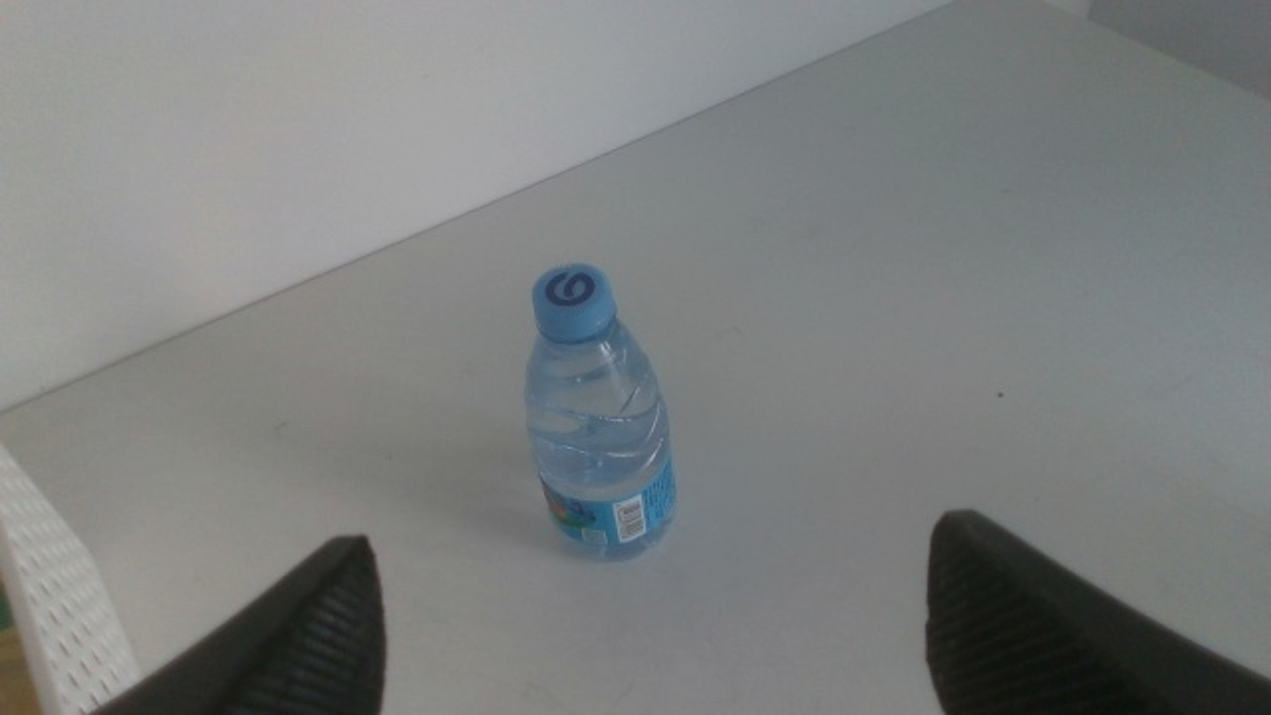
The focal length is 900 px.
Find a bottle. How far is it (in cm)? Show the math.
Location: (598, 428)
Opposite edges: (529, 428), (658, 395)
Size in pixels = sqrt((658 - 529)**2 + (428 - 395)**2) = 133 px
True size ~ 5.8 cm
Distance from the camera = focal length * true size / size in pixels = 900 * 5.8 / 133 = 39.2 cm
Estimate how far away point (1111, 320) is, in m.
0.527
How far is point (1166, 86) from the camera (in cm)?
67.9
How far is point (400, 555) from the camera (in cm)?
46.4
